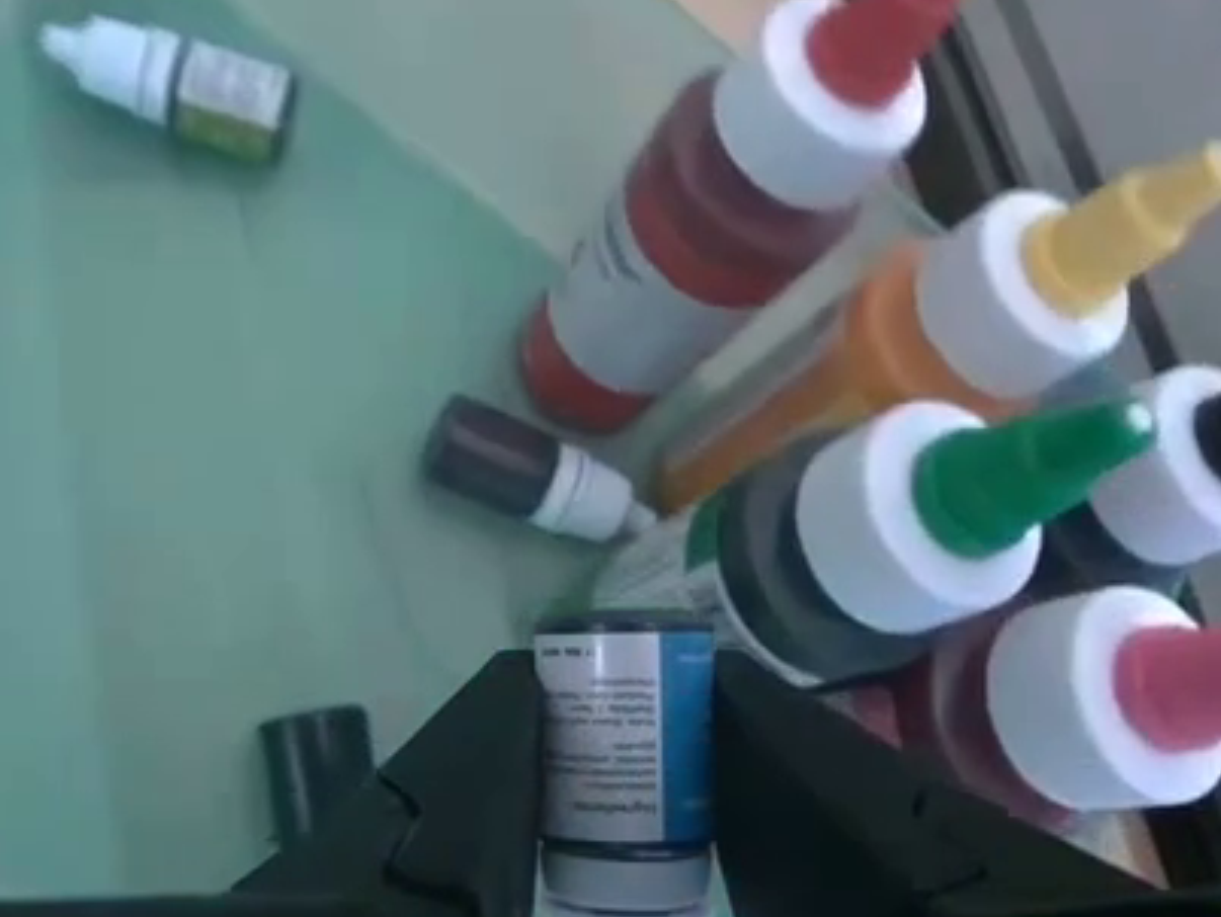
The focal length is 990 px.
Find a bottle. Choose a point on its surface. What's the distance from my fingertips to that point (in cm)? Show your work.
Where the fingertips would meet: pixel (620, 687), depth ~ 10.9 cm
Bottle: pixel (782, 132), depth ~ 13.6 cm
Forward = object depth - fingertip depth = 13.6 - 10.9 = 2.7 cm
Right of the fingertips ~ 2.5 cm
Down from the fingertips ~ -7.2 cm
Total distance = sqrt(forward**2 + right**2 + down**2) = sqrt(2.7**2 + 2.5**2 + (-7.2)**2) = 8.1 cm
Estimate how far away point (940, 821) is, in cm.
6.7
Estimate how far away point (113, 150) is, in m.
0.20
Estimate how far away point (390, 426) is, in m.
0.20
